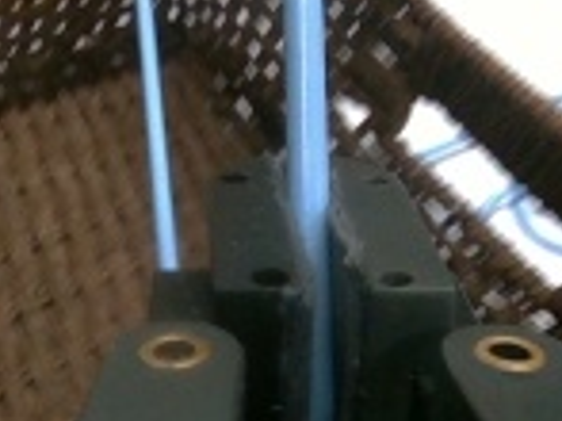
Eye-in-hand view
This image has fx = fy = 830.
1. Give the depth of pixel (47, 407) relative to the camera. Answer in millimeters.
Somewhere near 266 mm.
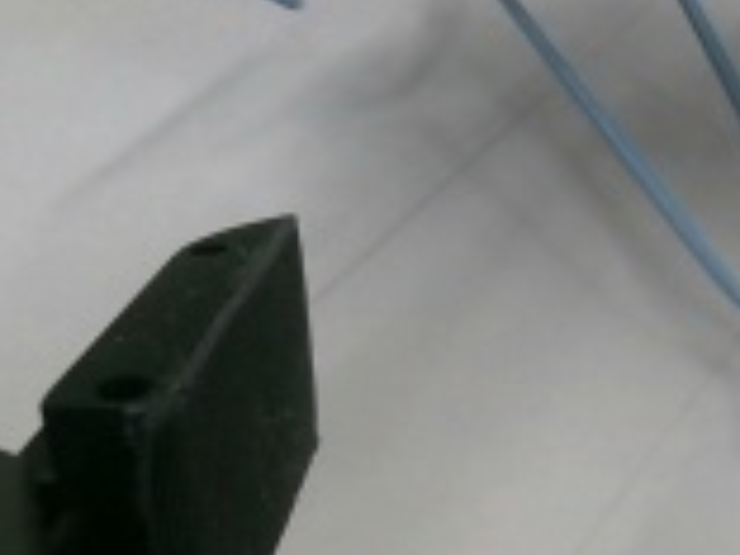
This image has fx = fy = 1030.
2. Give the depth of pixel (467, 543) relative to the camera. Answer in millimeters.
Somewhere near 232 mm.
